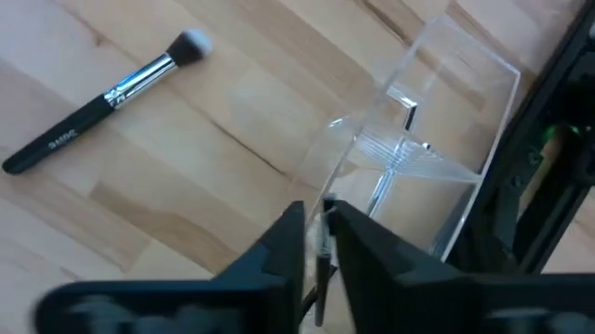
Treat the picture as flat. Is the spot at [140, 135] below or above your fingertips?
above

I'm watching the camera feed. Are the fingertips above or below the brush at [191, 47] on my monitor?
below

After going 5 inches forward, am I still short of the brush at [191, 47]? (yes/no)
no

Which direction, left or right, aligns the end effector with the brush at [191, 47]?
left

